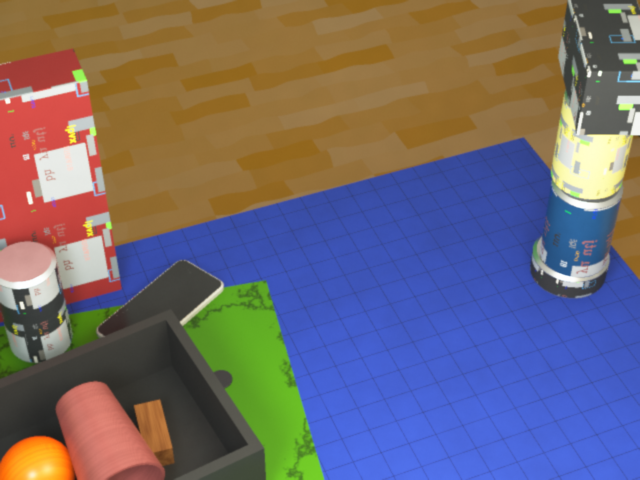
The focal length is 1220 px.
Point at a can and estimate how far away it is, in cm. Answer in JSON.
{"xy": [578, 232], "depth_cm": 127.8}
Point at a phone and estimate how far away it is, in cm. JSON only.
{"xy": [167, 293], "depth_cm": 134.8}
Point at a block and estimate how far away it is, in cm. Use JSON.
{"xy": [155, 430], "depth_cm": 119.1}
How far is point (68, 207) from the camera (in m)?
1.256
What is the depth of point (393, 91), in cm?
292.8
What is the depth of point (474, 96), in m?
2.914
